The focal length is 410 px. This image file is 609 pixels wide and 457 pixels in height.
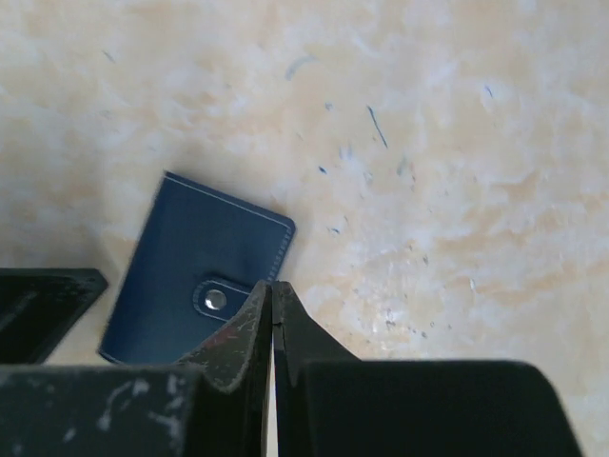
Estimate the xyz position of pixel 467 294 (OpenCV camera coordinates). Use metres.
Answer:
(0.093, 0.038, 0.238)

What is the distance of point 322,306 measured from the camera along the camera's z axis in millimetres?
232

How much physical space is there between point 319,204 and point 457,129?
8.8 cm

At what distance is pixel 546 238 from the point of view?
0.788ft

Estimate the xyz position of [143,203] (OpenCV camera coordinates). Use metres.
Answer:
(-0.090, -0.014, 0.224)

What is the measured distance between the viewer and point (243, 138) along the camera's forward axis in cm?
22.7

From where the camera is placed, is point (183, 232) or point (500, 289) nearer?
point (183, 232)

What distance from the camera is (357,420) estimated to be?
0.102 ft

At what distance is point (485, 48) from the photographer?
0.23 metres

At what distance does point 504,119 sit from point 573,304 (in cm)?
11.3

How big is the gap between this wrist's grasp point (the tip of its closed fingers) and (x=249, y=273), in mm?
67

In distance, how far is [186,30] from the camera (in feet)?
0.73

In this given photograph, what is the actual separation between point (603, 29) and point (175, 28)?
24.1 centimetres

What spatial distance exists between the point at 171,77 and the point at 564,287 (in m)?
0.25

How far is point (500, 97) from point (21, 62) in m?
0.27

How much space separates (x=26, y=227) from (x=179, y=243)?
3.55 inches

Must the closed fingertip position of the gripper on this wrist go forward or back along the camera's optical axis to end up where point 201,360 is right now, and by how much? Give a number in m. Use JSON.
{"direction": "back", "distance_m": 0.071}

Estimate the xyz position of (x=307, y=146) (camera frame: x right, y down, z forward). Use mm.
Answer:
(1, -46, 230)

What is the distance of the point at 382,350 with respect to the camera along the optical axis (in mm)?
235

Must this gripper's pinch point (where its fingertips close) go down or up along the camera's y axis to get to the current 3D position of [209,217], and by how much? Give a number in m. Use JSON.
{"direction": "up", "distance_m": 0.027}

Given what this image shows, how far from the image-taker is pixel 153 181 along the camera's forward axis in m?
0.22

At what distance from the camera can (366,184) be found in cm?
23.2

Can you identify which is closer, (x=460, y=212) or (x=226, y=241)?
(x=226, y=241)

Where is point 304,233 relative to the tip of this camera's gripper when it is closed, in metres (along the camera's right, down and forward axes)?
(0.011, -0.018, 0.082)
